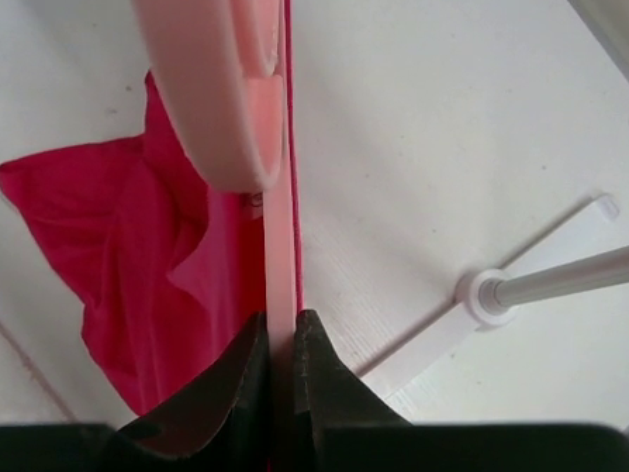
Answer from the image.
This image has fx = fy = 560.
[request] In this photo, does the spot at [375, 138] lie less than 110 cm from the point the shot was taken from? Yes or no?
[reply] Yes.
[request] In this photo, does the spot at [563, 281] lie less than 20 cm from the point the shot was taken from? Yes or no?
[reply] No.
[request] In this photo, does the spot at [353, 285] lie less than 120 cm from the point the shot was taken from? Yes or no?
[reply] Yes.
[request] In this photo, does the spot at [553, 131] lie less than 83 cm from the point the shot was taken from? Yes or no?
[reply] Yes.
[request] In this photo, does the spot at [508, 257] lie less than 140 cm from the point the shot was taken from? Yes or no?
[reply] Yes.
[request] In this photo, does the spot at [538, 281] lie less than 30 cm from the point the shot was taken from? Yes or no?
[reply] No.
